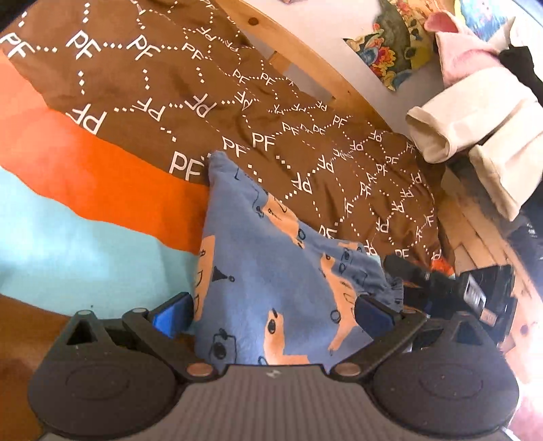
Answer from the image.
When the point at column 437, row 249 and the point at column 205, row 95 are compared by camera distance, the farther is the point at column 437, row 249.
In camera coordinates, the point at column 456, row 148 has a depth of 39cm.
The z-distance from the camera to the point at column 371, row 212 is 42cm.
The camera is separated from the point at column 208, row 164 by 22cm.
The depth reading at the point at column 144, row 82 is 19cm.
